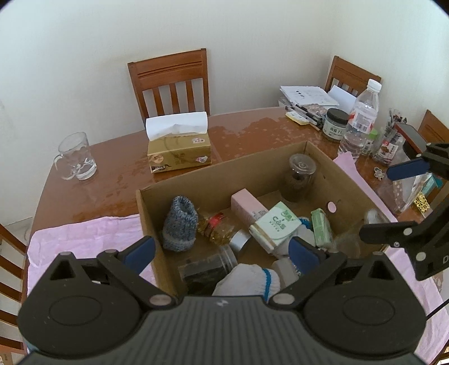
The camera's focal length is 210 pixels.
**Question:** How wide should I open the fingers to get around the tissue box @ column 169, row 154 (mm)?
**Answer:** 69 mm

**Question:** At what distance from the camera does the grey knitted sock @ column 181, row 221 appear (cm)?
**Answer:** 26.7 cm

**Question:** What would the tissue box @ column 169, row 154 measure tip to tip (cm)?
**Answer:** 12.8 cm

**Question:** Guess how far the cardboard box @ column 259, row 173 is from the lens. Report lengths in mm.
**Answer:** 338 mm

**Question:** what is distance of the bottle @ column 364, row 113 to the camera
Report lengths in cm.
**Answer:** 35.5 cm

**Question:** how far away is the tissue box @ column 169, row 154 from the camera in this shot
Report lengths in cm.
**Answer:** 40.6 cm

